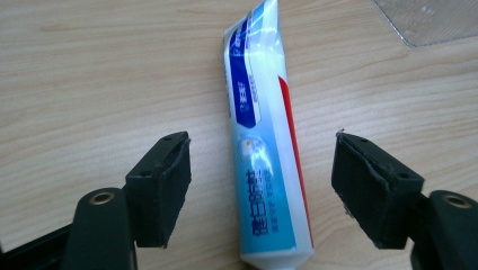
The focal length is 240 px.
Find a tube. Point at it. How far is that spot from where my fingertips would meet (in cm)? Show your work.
Where the fingertips would meet: at (261, 149), depth ≈ 11.2 cm
Tube: at (268, 169), depth ≈ 12.6 cm
Ahead = object depth - fingertip depth = 12.6 - 11.2 = 1.4 cm
Right of the fingertips ≈ 0.5 cm
Down from the fingertips ≈ 1.1 cm
Straight-line distance = √(ahead² + right² + down²) = √(1.4² + 0.5² + 1.1²) = 1.8 cm
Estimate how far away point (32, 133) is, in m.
0.166
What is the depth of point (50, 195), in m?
0.149
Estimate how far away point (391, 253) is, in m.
0.144
